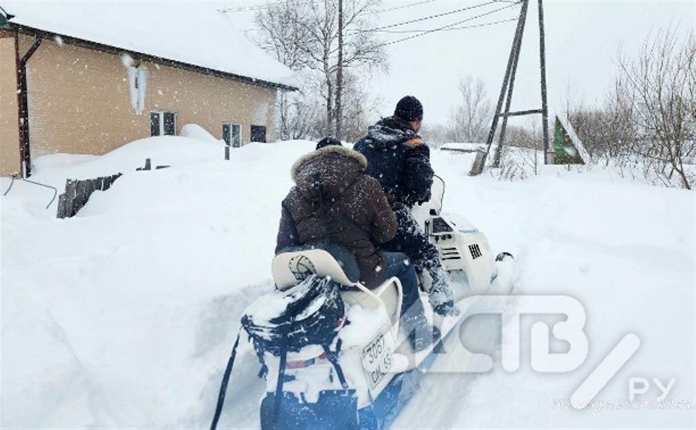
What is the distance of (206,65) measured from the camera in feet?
54.3

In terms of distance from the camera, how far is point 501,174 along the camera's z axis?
38.4 feet

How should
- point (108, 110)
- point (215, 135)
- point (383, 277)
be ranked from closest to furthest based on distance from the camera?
point (383, 277) < point (108, 110) < point (215, 135)

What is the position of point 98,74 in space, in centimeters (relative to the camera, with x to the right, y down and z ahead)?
(-636, -358, 1402)

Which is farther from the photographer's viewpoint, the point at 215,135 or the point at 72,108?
the point at 215,135

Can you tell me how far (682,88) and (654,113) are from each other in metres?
0.52

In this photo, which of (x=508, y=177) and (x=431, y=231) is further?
(x=508, y=177)

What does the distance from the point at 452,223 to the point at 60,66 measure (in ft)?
40.0

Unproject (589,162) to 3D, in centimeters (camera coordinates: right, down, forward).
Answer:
(489, -105, 1116)

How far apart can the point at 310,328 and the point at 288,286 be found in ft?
1.16

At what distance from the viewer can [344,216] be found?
283 cm

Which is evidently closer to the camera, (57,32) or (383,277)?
(383,277)

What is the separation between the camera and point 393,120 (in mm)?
3877

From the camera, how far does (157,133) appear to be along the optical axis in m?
16.2

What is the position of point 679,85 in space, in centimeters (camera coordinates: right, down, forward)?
(462, -181, 766)

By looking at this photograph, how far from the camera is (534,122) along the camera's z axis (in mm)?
13789

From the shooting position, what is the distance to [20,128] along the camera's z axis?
12320 millimetres

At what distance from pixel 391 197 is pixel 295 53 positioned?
31808mm

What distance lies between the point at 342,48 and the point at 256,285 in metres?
25.6

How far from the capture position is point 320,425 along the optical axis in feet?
8.21

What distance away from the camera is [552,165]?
12.0 meters

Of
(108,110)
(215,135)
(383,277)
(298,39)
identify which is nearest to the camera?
(383,277)

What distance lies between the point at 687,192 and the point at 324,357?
5.45 m
